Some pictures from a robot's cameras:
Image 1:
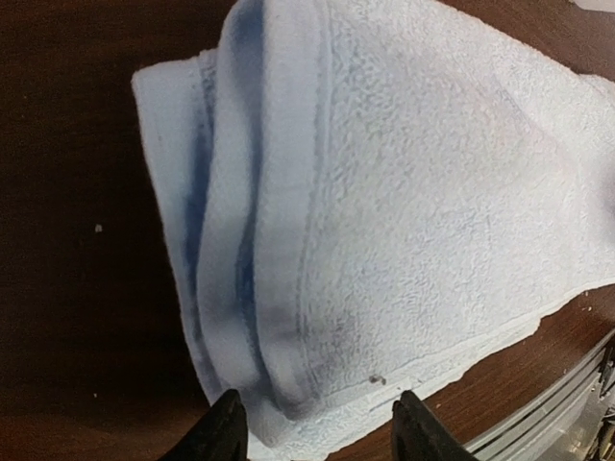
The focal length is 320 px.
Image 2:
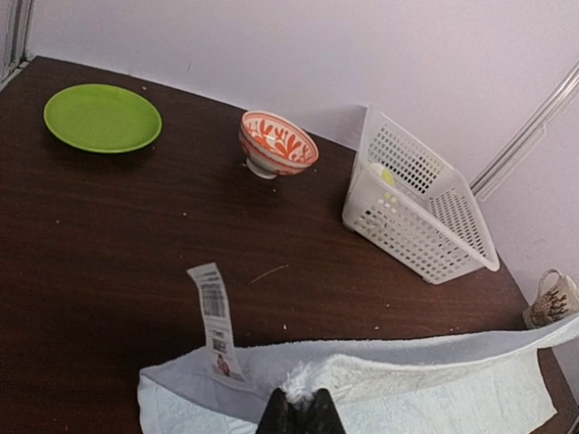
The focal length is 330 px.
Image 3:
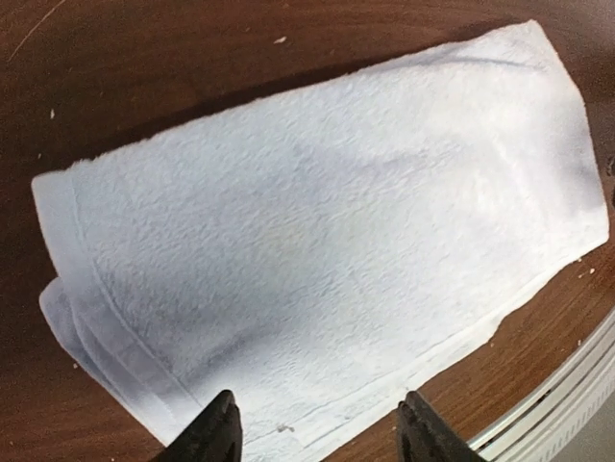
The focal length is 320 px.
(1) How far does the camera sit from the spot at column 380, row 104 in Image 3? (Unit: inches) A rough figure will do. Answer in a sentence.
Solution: The range from the camera to the spot at column 380, row 104 in Image 3 is 5 in.
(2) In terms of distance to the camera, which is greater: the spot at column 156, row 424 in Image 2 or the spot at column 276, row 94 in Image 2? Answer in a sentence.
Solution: Seen from the camera, of the spot at column 156, row 424 in Image 2 and the spot at column 276, row 94 in Image 2 the further one is the spot at column 276, row 94 in Image 2.
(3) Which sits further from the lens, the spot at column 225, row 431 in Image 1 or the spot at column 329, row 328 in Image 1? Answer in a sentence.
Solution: Between the spot at column 329, row 328 in Image 1 and the spot at column 225, row 431 in Image 1, the object deeper in the scene is the spot at column 329, row 328 in Image 1.
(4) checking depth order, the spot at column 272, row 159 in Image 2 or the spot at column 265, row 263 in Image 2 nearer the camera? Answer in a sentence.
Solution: In the depth comparison of the spot at column 272, row 159 in Image 2 and the spot at column 265, row 263 in Image 2, the closer one is the spot at column 265, row 263 in Image 2.
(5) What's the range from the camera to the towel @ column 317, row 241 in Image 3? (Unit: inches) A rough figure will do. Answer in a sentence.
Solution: The distance from the camera to the towel @ column 317, row 241 in Image 3 is 6 in.
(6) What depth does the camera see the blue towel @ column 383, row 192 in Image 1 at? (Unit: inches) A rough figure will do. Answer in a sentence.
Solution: Relative to the camera, the blue towel @ column 383, row 192 in Image 1 sits at a depth of 4 in.
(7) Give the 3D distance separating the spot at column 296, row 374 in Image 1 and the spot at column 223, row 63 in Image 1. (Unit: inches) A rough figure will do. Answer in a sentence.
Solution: In the real scene, the spot at column 296, row 374 in Image 1 and the spot at column 223, row 63 in Image 1 are separated by 4 in, point to point.
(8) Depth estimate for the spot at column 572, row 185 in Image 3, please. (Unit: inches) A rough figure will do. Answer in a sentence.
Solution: Along the camera's viewing axis, the spot at column 572, row 185 in Image 3 is 7 in out.
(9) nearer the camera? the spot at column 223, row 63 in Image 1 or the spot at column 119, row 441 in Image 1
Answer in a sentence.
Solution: Comparing how far the spot at column 223, row 63 in Image 1 and the spot at column 119, row 441 in Image 1 are from the camera, the nearer is the spot at column 223, row 63 in Image 1.
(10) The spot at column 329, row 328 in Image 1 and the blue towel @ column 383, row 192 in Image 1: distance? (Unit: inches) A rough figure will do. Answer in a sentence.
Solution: Taking depth into account, the spot at column 329, row 328 in Image 1 and the blue towel @ column 383, row 192 in Image 1 are 2 in apart.
